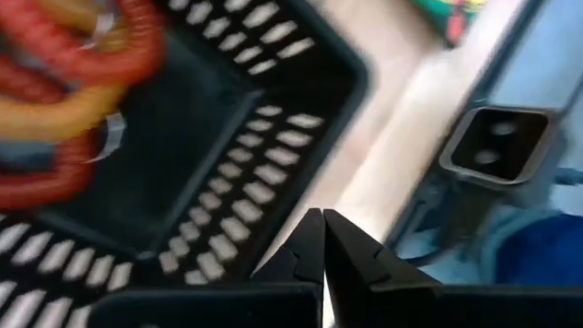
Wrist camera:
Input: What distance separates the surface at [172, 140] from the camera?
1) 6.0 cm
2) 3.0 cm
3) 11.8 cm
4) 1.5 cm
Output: 3)
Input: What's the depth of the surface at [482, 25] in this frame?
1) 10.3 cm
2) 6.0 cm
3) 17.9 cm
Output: 3)
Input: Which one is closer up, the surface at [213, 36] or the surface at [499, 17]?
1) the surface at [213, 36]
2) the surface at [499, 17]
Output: 1)
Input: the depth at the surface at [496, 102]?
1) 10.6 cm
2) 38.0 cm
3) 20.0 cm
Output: 3)
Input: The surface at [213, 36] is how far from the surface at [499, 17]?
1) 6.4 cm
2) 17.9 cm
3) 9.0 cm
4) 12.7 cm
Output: 2)
